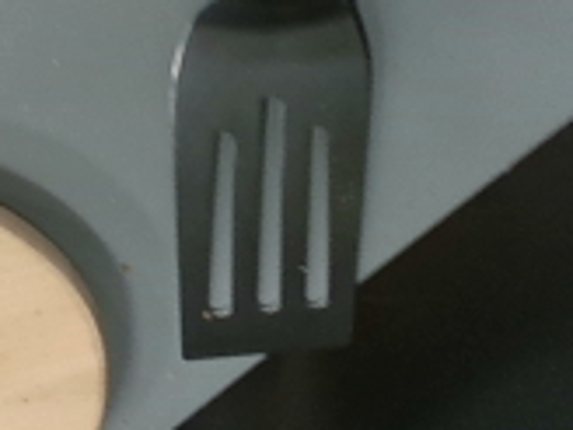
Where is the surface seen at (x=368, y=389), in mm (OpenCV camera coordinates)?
(35, 73, 455)

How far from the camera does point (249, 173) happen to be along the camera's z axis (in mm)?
235

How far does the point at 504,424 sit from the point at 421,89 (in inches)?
8.12

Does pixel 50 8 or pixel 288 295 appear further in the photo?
pixel 288 295

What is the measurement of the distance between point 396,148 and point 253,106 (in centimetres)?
3.6

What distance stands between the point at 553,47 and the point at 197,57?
3.08 inches

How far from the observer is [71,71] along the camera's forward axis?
22.0 centimetres

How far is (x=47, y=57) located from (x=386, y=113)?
74mm

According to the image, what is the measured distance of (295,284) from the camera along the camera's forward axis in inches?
9.92

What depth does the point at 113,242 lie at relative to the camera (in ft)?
0.79

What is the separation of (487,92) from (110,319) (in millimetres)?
101

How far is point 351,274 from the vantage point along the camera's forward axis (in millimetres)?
253

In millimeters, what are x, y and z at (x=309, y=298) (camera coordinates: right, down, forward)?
(5, 20, 255)

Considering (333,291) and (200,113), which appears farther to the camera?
(333,291)

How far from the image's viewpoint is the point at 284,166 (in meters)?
0.23

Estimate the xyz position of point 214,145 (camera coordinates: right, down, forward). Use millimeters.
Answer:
(-15, -15, 230)

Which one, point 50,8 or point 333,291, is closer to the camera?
point 50,8

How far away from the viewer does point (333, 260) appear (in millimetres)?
250

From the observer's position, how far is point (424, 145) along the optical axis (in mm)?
240

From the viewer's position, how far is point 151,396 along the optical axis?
263 mm
